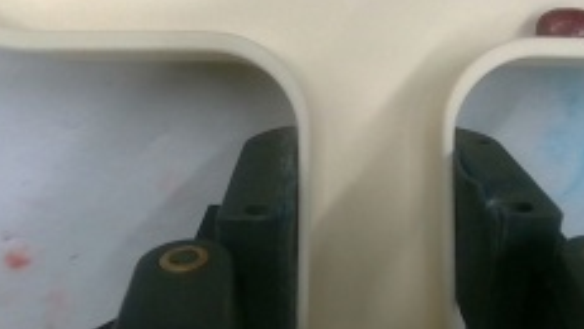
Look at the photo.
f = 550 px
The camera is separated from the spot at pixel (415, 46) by 10.1 cm.
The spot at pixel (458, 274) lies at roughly 8.0 cm from the camera.
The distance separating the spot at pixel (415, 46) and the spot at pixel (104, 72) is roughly 5.9 cm.
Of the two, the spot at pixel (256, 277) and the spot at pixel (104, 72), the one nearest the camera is the spot at pixel (256, 277).
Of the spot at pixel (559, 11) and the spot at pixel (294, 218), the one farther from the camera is the spot at pixel (559, 11).
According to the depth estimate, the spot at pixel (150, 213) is 11.0 cm from the camera.
